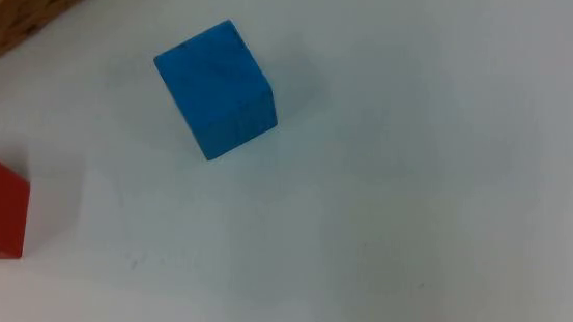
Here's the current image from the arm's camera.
the blue cube aperture needed: 5.0 centimetres
the blue cube range from camera: 34.8 centimetres
the basket distance from viewpoint: 36.4 centimetres
